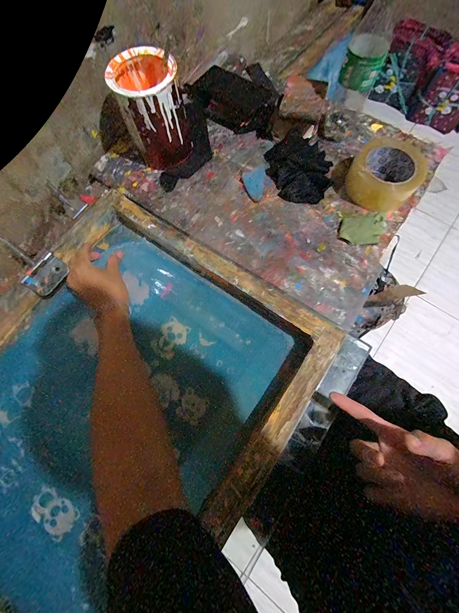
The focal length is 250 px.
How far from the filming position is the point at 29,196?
450 mm

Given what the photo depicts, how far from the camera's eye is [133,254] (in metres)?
0.44

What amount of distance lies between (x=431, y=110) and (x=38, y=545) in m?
1.83

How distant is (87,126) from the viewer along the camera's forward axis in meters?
0.46

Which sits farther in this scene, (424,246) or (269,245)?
(424,246)

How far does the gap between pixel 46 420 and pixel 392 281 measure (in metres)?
0.92

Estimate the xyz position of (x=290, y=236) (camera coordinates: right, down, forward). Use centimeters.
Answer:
(10.6, -12.2, 44.4)

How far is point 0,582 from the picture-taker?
309 millimetres

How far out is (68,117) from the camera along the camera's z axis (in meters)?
0.43

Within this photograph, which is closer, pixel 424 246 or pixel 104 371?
pixel 104 371

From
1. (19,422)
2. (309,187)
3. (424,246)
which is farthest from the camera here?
(424,246)

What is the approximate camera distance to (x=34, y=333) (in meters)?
0.40

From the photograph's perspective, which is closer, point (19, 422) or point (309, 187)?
point (19, 422)

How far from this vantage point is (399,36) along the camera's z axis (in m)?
1.05

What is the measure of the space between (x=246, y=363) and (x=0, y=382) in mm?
367

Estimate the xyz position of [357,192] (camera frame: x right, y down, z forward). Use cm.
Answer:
(22.2, -19.7, 44.0)

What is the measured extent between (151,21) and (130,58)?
4.42 inches

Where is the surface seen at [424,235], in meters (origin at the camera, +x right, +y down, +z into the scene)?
(0.815, -0.294, 1.061)

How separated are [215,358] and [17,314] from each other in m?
0.32

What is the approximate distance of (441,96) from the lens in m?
1.09

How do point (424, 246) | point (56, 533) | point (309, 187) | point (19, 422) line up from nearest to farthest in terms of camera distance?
point (56, 533)
point (19, 422)
point (309, 187)
point (424, 246)

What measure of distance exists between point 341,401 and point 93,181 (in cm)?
58.1

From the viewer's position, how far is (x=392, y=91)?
1161 millimetres
